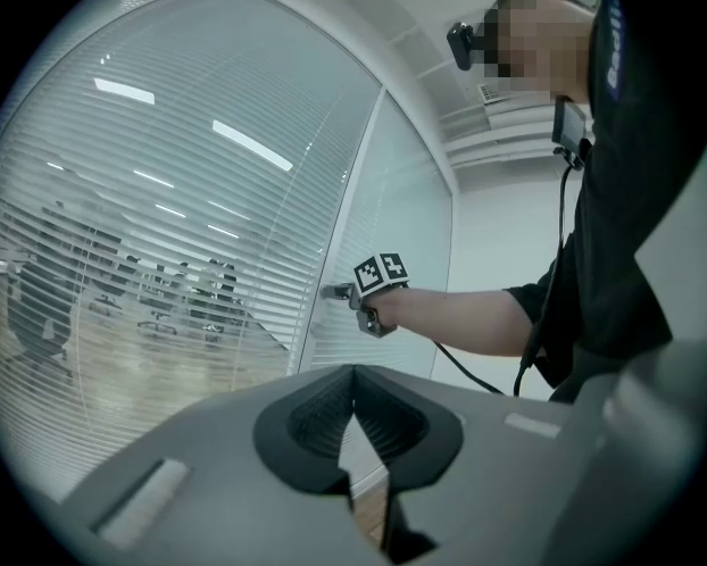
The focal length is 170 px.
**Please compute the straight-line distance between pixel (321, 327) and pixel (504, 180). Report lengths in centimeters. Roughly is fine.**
Close to 219 centimeters.

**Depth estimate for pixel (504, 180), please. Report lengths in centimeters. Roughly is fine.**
I'd say 127 centimeters.

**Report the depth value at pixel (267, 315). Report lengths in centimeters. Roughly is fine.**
It's 38 centimeters away.

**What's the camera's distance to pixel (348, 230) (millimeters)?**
525 millimeters from the camera.

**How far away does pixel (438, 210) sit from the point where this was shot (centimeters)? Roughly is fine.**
I'd say 106 centimeters.

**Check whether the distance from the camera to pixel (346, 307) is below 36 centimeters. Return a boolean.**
False

